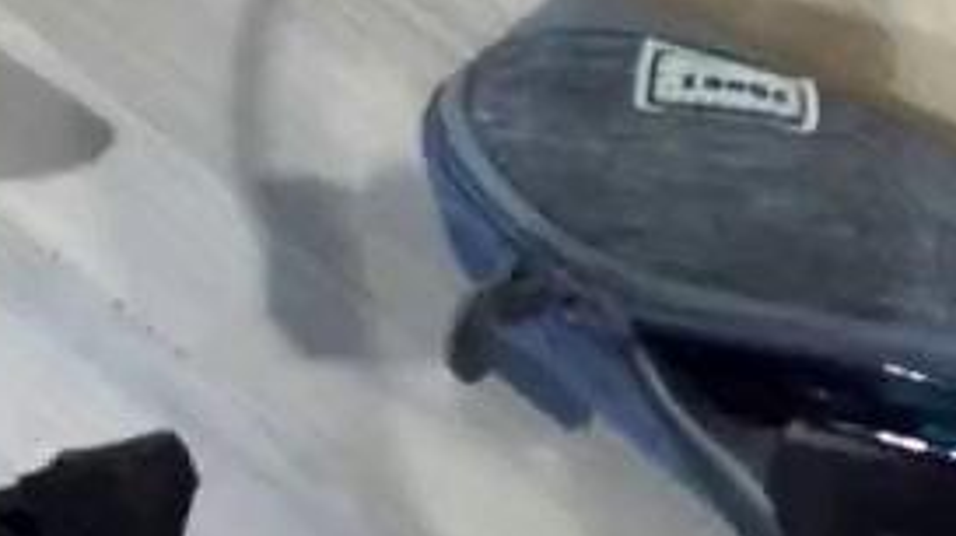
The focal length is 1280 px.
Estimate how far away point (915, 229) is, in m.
0.237
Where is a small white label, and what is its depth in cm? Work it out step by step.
Pixel: (684, 78)
Edge pixels: (639, 73), (816, 98)
Apparent size = √((816 - 639)² + (98 - 73)²) = 179 px
Actual size ≈ 3.7 cm
Distance from the camera = focal length · actual size / apparent size = 1280 · 3.7 / 179 = 26.5 cm
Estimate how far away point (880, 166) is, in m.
0.251
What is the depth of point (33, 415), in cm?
36.3
